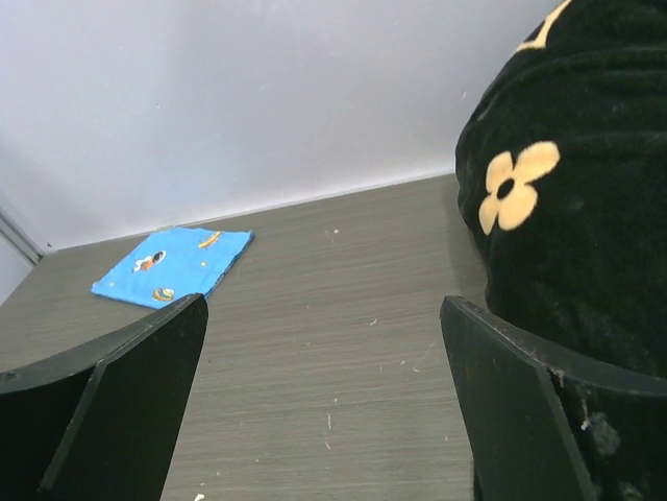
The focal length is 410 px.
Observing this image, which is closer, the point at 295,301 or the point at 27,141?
the point at 295,301

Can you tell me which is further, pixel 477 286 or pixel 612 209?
pixel 477 286

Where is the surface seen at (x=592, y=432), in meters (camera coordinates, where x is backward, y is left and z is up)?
(-0.066, -0.043, -0.029)

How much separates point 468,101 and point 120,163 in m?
0.654

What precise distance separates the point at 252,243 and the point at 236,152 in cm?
17.7

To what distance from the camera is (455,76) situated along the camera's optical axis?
2.117 ft

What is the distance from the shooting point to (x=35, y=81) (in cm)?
70.1

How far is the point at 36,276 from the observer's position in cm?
87.0

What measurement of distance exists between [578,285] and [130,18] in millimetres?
703

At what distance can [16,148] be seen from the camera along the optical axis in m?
0.793

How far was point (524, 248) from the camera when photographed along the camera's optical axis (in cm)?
31.8

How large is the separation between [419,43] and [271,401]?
551 mm

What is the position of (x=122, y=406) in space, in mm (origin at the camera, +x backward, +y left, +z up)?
(-91, 46, -34)

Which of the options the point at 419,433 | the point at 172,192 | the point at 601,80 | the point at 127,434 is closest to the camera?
the point at 127,434

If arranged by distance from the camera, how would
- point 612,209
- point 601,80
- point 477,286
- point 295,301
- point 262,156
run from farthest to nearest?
point 262,156 > point 295,301 > point 477,286 > point 601,80 > point 612,209

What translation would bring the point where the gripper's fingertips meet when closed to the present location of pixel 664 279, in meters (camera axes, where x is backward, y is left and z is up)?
(-0.076, -0.190, 0.005)

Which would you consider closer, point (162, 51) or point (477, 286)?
point (477, 286)

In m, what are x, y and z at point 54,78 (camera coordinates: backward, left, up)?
(-0.695, 0.469, 0.303)

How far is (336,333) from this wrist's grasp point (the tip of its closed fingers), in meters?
0.388

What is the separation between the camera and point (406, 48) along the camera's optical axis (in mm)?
624

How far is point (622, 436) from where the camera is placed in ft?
0.193

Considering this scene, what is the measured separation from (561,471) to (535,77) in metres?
0.426

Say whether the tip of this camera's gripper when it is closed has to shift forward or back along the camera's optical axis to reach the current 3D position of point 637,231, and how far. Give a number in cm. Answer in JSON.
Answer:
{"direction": "forward", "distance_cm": 9.9}

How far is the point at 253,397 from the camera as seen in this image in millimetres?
491

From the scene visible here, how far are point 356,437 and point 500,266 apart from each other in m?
0.225

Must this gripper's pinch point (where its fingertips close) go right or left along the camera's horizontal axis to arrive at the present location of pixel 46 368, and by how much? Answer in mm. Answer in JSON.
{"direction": "left", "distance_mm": 54}

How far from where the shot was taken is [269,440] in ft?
1.457
